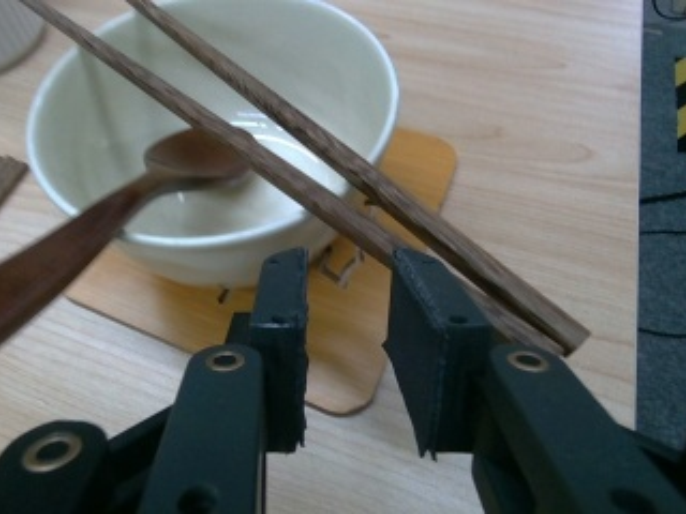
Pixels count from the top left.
brown spoon in frame: yes
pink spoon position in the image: can't see any pink spoon
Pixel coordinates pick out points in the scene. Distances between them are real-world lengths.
pixel (601, 170) to pixel (667, 93) dist: 116.0 centimetres
